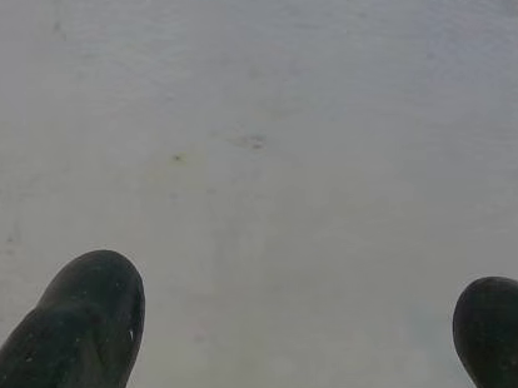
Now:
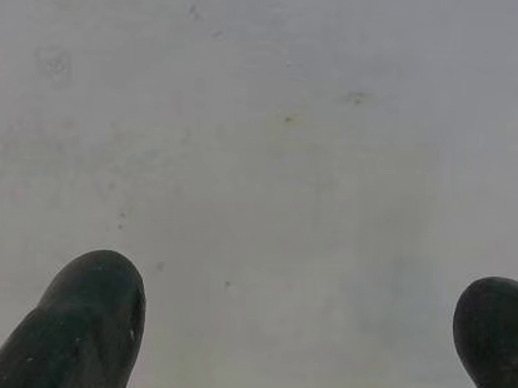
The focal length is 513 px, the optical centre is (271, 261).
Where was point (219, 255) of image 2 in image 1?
hidden
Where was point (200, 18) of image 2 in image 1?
[66, 37]
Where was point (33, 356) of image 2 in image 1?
on the gripper
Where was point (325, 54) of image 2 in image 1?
[212, 88]
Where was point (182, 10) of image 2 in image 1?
[44, 27]
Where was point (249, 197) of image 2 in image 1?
[142, 237]
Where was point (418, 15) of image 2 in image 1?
[319, 52]
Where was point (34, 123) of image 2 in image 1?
out of view
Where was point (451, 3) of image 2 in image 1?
[358, 40]
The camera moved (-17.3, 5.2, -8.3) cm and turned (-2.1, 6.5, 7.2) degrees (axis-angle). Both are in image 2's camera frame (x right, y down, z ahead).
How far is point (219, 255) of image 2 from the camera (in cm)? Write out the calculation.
Same point in image 1: hidden, so can't triangulate
Depth by eye ≈ 65.2 cm
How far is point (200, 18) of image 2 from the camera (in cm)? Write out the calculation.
Same point in image 1: (66, 37)
Lens distortion: small
Without the rotation = (66, 37) rotated by (2.1, -6.5, -7.2) degrees = (-40, 34)
Disparity in x = -40 - 200 = -240 px
Pixels from centre = -40 - 271 = -311 px
Depth = (focal length * move right - pixels from centre * move ahead) / disparity = (513 * (-17.3) - (-311) * (-8.3)) / (-240) = (-8874.9 - 2581.3) / (-240) = -11456.2 / (-240) = 47.7 cm
